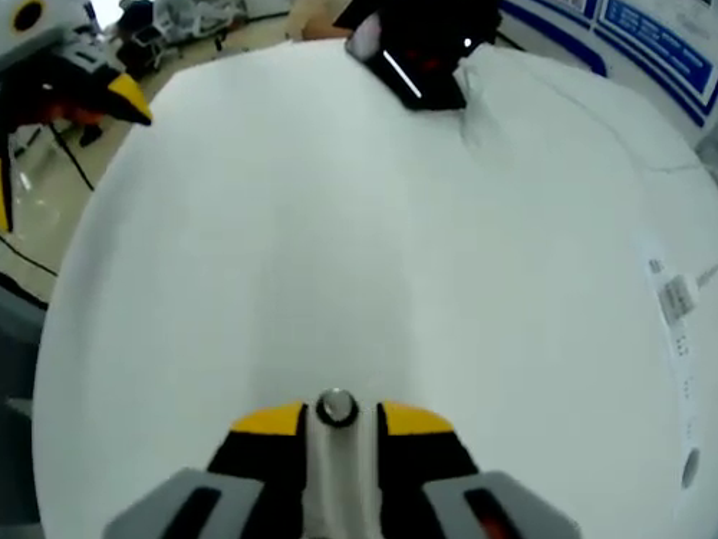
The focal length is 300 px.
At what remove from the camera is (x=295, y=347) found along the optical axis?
0.542ft

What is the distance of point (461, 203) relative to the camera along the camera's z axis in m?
0.215

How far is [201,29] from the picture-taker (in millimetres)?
1472

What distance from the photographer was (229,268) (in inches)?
7.50

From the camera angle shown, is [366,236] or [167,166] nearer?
[366,236]

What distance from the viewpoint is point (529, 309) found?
173 millimetres

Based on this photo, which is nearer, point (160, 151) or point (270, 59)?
point (160, 151)

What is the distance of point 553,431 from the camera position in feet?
0.440

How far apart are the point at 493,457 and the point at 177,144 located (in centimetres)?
38.9

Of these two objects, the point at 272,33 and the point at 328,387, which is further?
the point at 272,33

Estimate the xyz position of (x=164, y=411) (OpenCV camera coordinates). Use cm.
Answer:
(-11.8, 8.9, 14.2)

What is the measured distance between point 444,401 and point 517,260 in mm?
109

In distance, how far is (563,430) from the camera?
0.438ft

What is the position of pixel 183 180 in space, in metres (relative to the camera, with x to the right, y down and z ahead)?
(-0.162, -0.082, 0.236)

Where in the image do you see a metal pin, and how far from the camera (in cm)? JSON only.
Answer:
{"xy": [336, 406], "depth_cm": 9.8}

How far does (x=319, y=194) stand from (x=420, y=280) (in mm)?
99

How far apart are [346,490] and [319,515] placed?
21 mm

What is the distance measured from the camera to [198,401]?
0.482 ft
